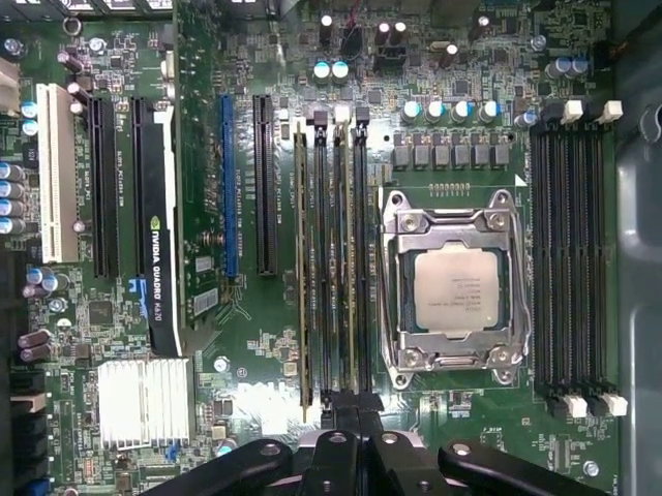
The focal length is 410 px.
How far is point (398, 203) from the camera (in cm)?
21.5
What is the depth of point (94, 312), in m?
0.209
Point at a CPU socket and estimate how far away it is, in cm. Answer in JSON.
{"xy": [456, 292], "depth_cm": 20.8}
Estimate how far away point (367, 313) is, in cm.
21.3
